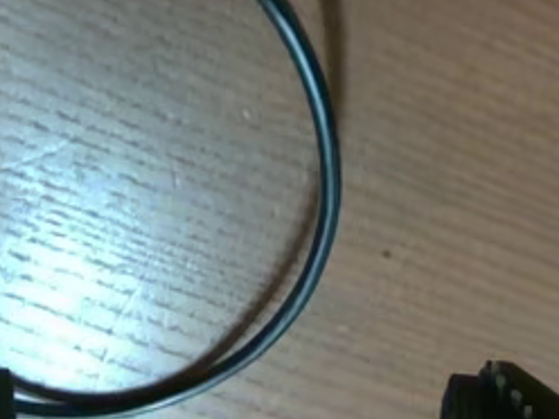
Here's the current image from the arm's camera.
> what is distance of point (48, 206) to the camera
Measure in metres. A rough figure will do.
0.17
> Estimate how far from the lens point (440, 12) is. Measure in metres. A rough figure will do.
0.16
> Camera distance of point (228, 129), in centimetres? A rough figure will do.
17
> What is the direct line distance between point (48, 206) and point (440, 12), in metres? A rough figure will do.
0.10
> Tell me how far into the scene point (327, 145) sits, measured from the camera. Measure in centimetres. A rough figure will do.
17
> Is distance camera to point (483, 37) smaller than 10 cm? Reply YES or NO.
NO.
